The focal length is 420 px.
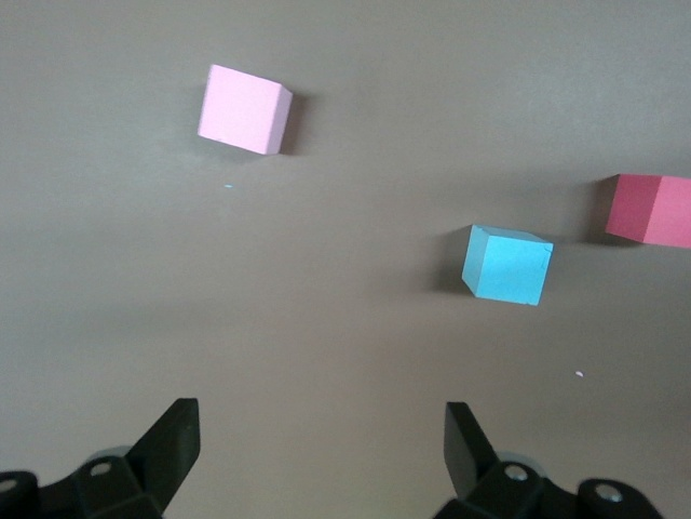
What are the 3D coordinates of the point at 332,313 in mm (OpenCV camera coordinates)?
(-19, 54, 462)

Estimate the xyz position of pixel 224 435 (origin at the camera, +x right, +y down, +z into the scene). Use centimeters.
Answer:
(-15.2, 20.8, 50.6)

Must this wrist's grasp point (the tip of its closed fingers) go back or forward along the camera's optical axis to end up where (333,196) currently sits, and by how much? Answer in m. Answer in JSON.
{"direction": "forward", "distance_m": 0.267}

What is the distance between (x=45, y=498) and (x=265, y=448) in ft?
1.454

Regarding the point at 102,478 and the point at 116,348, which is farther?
the point at 116,348

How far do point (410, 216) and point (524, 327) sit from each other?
17.7 centimetres

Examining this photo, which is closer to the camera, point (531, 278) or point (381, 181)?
point (531, 278)

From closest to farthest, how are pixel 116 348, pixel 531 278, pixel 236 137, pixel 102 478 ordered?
pixel 102 478
pixel 236 137
pixel 531 278
pixel 116 348

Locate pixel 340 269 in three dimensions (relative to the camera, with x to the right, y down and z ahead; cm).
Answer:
(-0.9, 0.6, 45.0)

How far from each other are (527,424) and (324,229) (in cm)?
32.9

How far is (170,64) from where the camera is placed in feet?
1.326

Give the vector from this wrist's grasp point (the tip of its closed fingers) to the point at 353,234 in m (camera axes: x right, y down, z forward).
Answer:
(0.015, -0.094, 0.276)

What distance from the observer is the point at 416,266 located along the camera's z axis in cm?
44.6

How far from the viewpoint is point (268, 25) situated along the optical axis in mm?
393

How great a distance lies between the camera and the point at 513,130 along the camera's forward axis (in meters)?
0.409

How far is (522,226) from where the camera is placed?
0.432 m

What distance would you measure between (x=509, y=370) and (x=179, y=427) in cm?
41.8

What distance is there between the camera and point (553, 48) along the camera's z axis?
38.9cm

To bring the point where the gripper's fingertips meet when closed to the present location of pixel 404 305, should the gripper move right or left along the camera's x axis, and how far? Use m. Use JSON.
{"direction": "right", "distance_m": 0.071}

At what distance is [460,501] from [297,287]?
1.241ft

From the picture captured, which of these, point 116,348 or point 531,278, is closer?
point 531,278

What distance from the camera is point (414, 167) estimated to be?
1.380 ft

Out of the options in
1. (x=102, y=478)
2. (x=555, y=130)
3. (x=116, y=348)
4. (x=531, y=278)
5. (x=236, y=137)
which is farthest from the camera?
(x=116, y=348)

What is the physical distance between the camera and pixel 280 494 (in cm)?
52.5

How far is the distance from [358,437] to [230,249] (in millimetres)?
268

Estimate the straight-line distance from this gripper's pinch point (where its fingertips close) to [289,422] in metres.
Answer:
0.363

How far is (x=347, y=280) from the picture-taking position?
0.453 meters
